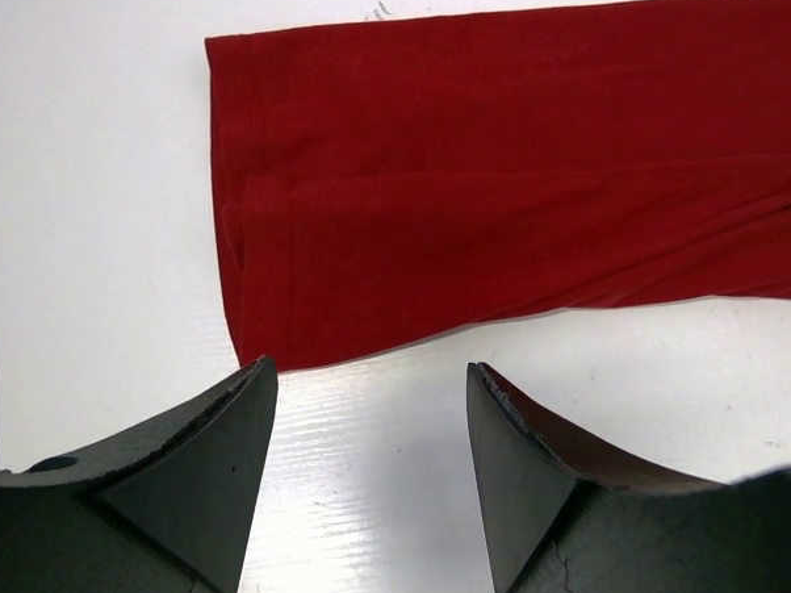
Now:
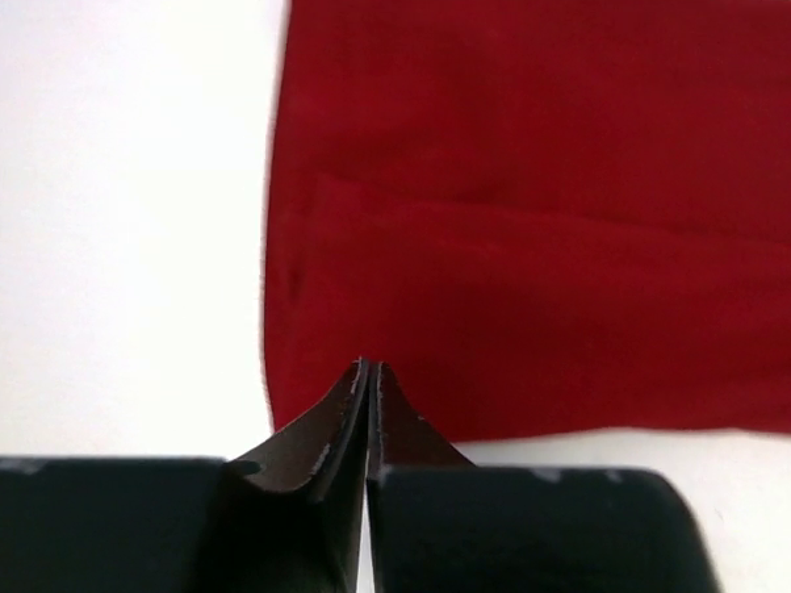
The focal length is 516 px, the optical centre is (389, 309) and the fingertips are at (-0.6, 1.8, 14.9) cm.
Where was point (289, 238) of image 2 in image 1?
[232, 222]
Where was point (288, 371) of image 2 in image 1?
[243, 318]
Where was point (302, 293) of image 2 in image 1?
[246, 257]
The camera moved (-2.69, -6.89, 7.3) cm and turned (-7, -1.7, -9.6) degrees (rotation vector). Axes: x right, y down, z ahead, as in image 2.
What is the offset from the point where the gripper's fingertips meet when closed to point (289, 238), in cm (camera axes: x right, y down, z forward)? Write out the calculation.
In image 1: (232, 222)
Lens distortion: small
With the camera's turn undone = (232, 222) rotated by (7, 1.7, 9.6) degrees = (266, 132)
Disparity in y = 132 - 238 = -106 px
Pixels from centre = 132 - 309 = -177 px
Depth = (focal length * move down - pixels from centre * move ahead) / disparity = (516 * (-6.89) - (-177) * 7.3) / (-106) = (-3555.24 - (-1292.1)) / (-106) = -2263.14 / (-106) = 21.4 cm
Right of the camera = (x - centre x) * depth / focal length = (289 - 389) * 21.4 / 516 = -4.1 cm
Down from the camera = (y - centre y) * depth / focal length = (238 - 309) * 21.4 / 516 = -2.9 cm
Offset = (right, down, depth) - fingertips = (-4.1, -2.9, 21.4) - (-0.6, 1.8, 14.9) = (-3.5, -4.7, 6.5) cm
Between the fingers? no
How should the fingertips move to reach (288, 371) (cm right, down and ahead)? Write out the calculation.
In image 1: (243, 318)
Lens distortion: small
With the camera's turn undone = (243, 318) rotated by (7, 1.7, 9.6) degrees = (264, 232)
Disparity in y = 232 - 371 = -139 px
Pixels from centre = 232 - 309 = -77 px
Depth = (focal length * move down - pixels from centre * move ahead) / disparity = (516 * (-6.89) - (-77) * 7.3) / (-139) = (-3555.24 - (-562.1)) / (-139) = -2993.14 / (-139) = 21.5 cm
Right of the camera = (x - centre x) * depth / focal length = (288 - 389) * 21.5 / 516 = -4.2 cm
Down from the camera = (y - centre y) * depth / focal length = (371 - 309) * 21.5 / 516 = 2.6 cm
Offset = (right, down, depth) - fingertips = (-4.2, 2.6, 21.5) - (-0.6, 1.8, 14.9) = (-3.6, 0.8, 6.6) cm
Between the fingers? no
